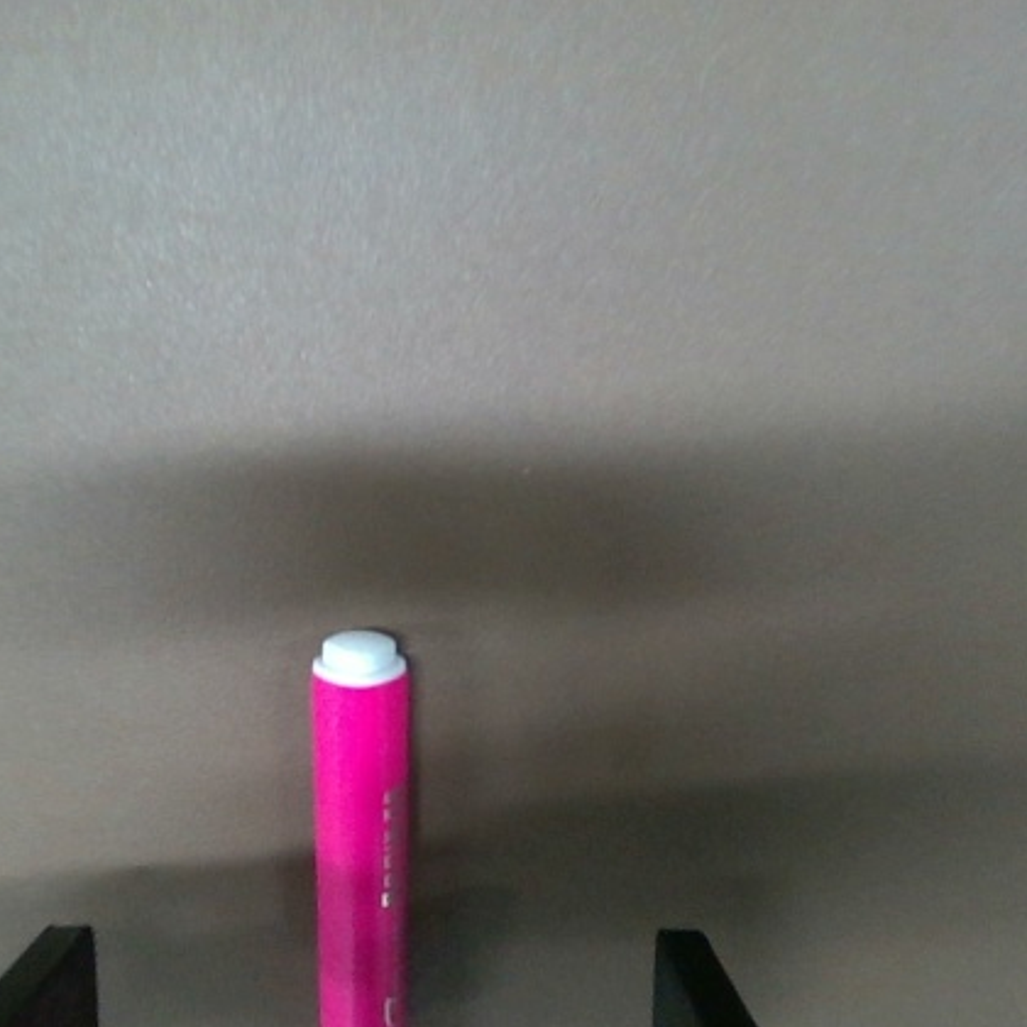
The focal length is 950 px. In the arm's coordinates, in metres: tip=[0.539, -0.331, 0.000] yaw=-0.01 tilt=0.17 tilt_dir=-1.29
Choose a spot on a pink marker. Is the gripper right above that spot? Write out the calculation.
Pink marker: pixel (358, 898)
Where the gripper would land: (378, 950)
Offset right in the image ≈ -0.003 m
Offset up in the image ≈ 0.013 m
Image right, in the arm's axes = (cos(yaw), sin(yaw)) = (cos(-0.01), sin(-0.01)) = (1.000, -0.010)
Image up, in the arm's axes = (-sin(yaw), cos(yaw)) = (0.010, 1.000)
Move = offset right * image right + offset up * image up = -0.003 * (1.000, -0.010) + 0.013 * (0.010, 1.000) = (-0.003, 0.013) m
New position = tip + move = (0.539, -0.331) + (-0.003, 0.013) = (0.536, -0.318) m
Distance to move = sqrt((-0.003)^2 + 0.013^2) = 0.013 m
Lined up (within 0.02 m)? 0.013 < 0.02, so yes
